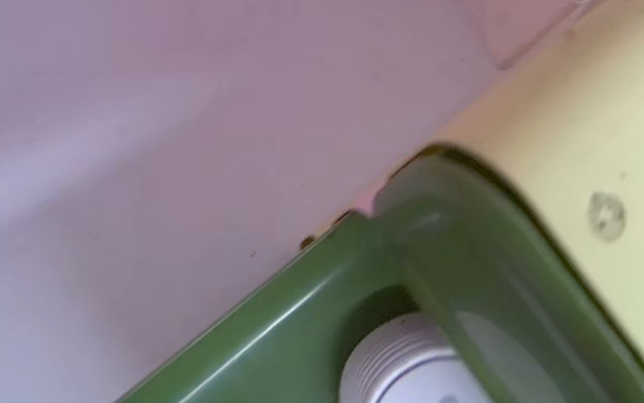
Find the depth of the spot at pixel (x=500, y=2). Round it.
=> 35 cm.
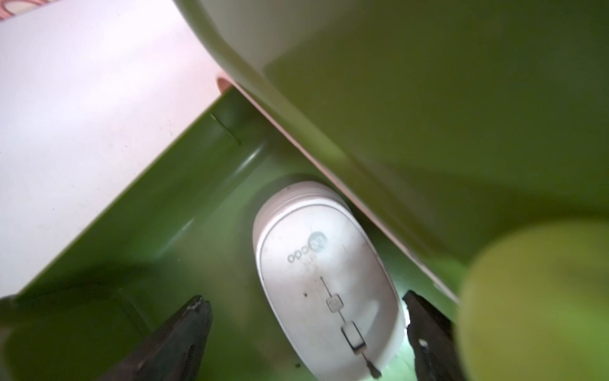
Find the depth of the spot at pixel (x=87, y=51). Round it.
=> 25 cm.
